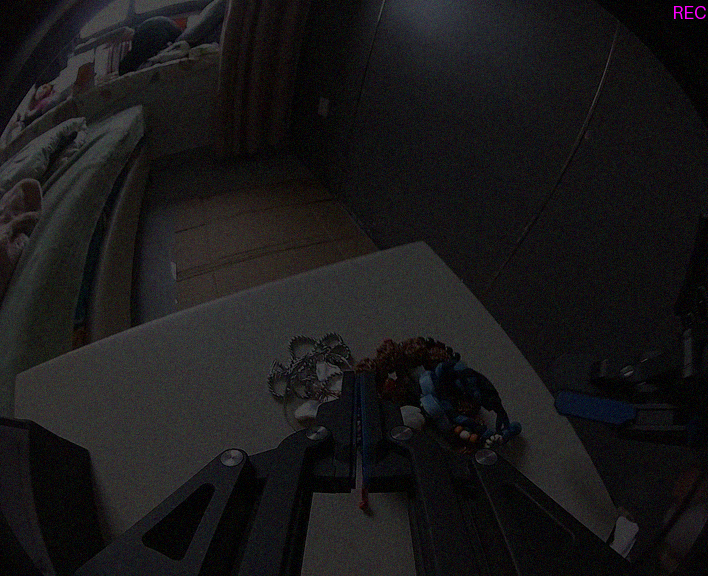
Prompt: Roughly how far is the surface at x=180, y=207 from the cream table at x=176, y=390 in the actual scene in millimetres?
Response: about 1110 mm

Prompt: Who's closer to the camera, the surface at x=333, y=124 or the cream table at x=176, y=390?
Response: the cream table at x=176, y=390

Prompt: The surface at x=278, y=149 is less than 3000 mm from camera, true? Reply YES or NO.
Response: YES

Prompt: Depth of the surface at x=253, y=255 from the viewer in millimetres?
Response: about 821 mm

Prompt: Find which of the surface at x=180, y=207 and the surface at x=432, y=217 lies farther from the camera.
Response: the surface at x=180, y=207

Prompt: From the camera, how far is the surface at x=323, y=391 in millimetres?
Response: about 156 mm

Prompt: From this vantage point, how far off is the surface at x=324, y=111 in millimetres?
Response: about 962 mm

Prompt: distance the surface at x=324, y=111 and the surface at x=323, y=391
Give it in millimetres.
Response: about 1218 mm

